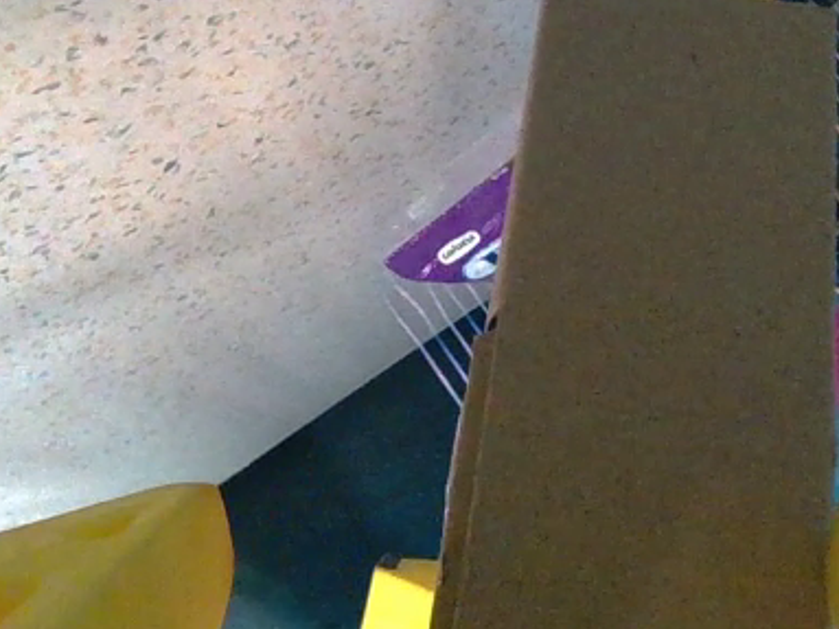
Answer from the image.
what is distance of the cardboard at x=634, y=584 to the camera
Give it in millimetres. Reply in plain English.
The z-distance from the camera to the cardboard at x=634, y=584 is 92 millimeters.
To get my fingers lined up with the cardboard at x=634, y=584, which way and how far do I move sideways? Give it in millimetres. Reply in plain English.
Taken left-right from the claw, the cardboard at x=634, y=584 is located 12 millimeters to the right.
